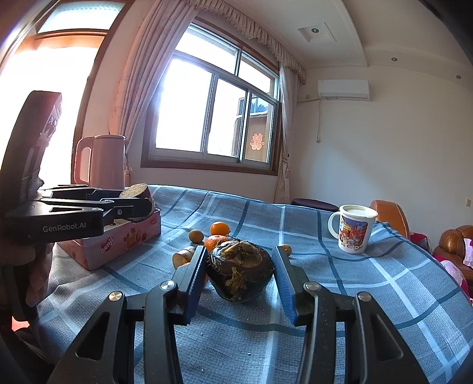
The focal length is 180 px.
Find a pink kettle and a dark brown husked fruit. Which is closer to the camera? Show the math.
Pink kettle: at (107, 148), depth ≈ 43.6 cm
Dark brown husked fruit: at (240, 268), depth ≈ 9.8 cm
Compare the depths: 9.8 < 43.6
Closer to the camera: dark brown husked fruit
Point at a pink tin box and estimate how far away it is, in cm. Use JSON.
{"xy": [92, 252], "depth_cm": 18.0}
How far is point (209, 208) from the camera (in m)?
0.50
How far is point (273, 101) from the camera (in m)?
2.17
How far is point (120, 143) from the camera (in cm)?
46.8
